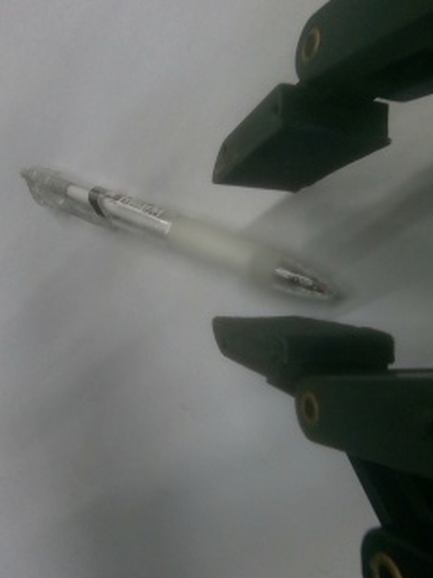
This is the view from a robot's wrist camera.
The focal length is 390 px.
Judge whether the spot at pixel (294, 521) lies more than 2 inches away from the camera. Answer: yes
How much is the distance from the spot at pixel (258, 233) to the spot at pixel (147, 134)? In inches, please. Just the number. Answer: 2.4
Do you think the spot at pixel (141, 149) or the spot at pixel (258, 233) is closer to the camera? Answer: spot at pixel (258, 233)
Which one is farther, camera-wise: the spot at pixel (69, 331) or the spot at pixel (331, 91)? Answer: spot at pixel (69, 331)
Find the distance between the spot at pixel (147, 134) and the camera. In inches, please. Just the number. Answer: 5.7
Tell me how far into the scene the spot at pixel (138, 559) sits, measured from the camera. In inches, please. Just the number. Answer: 5.6
